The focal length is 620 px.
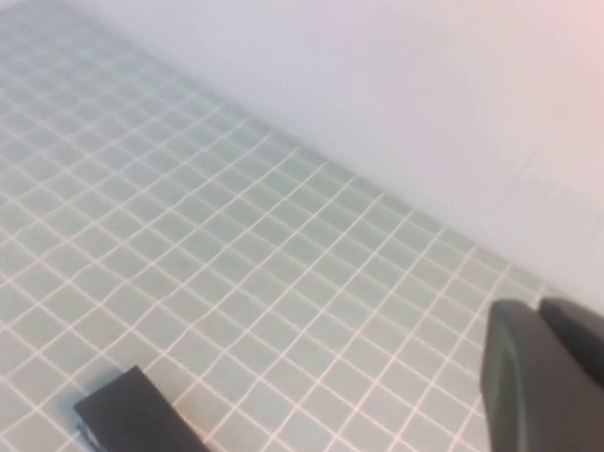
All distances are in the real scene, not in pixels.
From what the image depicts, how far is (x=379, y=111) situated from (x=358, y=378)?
34.1 cm

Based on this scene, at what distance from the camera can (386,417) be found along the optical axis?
2.141 feet

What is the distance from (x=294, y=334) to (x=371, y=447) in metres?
0.150

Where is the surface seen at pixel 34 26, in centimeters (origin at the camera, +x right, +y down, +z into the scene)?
(-44.6, -33.4, 105.5)

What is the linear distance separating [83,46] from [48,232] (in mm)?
412

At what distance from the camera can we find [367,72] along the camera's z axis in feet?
2.564

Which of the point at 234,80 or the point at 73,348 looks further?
the point at 234,80

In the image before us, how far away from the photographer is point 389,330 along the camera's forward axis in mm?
730

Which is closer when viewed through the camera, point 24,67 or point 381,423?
point 381,423

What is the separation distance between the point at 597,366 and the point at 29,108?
3.138ft

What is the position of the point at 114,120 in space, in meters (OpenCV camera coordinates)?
(-0.275, -0.155, 0.922)

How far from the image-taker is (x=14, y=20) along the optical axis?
1.061 m

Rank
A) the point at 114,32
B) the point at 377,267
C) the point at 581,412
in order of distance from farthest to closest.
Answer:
1. the point at 114,32
2. the point at 377,267
3. the point at 581,412

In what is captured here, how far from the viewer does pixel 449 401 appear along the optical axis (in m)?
0.676

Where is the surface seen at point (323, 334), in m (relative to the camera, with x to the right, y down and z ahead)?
(0.025, 0.125, 0.714)

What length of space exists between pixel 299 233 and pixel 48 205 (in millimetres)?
319

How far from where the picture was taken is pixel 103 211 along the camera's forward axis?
2.617 ft

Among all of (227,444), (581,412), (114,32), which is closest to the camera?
(581,412)

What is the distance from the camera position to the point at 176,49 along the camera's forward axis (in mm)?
1013

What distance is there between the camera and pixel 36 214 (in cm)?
78.0

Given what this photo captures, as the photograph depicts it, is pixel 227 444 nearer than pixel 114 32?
Yes

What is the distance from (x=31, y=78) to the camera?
961 millimetres

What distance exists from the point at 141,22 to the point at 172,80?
0.115 meters
